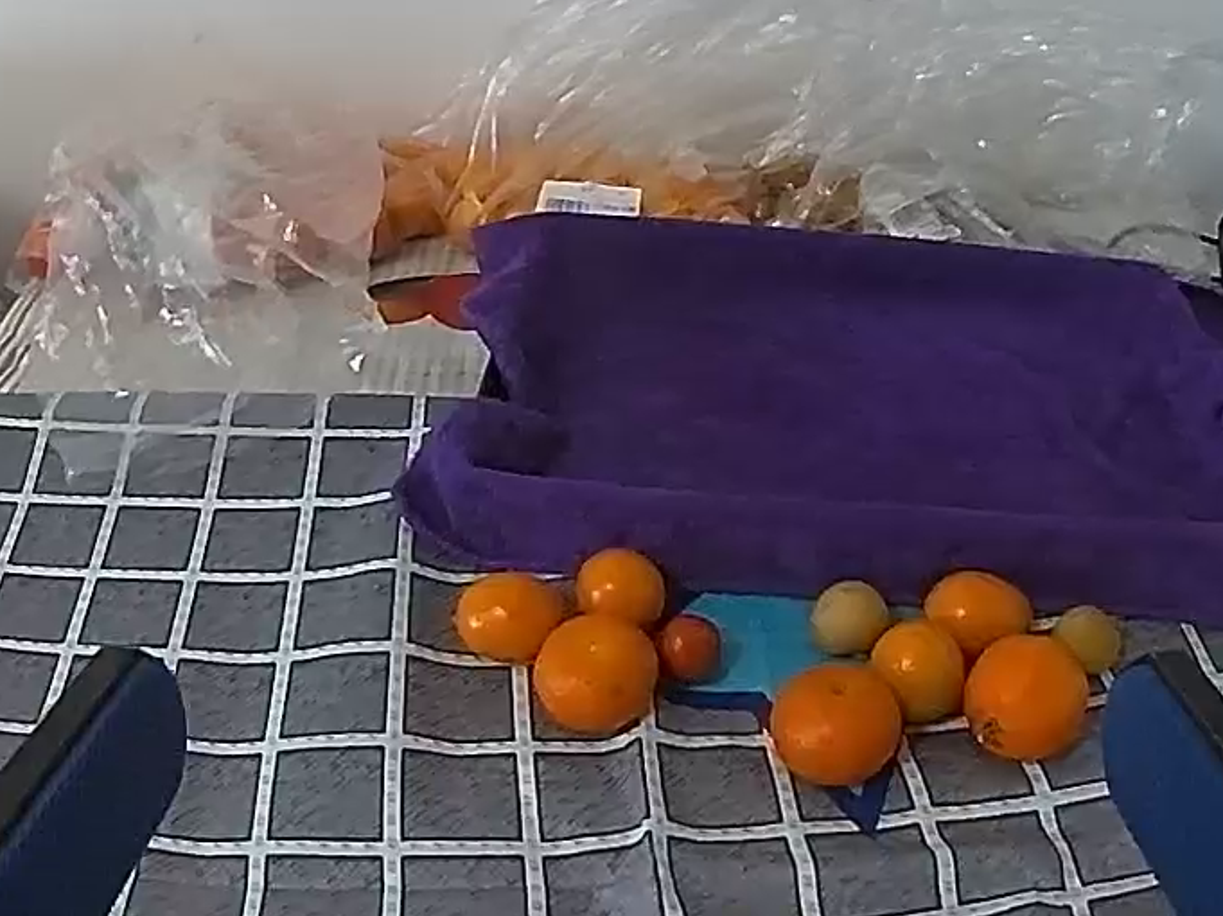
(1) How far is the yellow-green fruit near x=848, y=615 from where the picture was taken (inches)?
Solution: About 14.5 in from the camera.
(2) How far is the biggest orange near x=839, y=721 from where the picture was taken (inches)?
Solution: About 12.7 in from the camera.
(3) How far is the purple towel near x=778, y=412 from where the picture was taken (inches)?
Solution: About 19.1 in from the camera.
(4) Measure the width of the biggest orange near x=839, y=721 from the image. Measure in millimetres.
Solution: Probably around 41 mm.
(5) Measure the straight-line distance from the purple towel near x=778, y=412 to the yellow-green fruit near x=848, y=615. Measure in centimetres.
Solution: approx 13.4 cm
